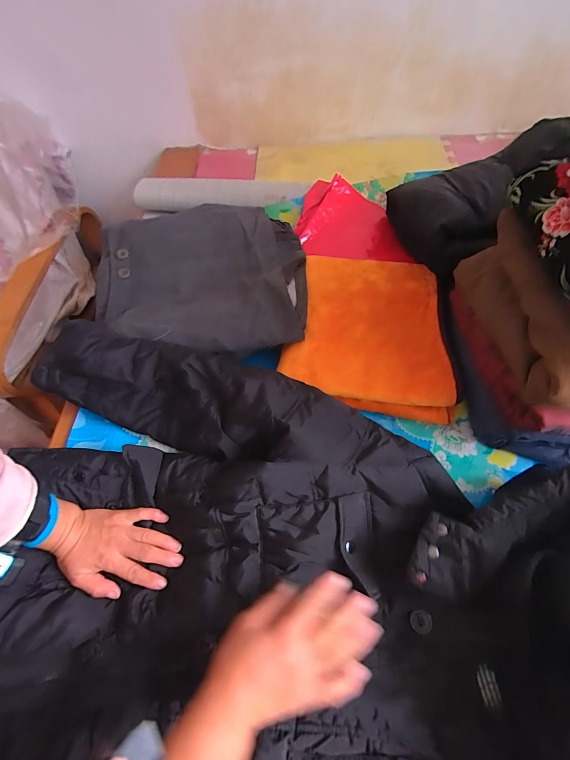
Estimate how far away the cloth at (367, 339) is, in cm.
59.4
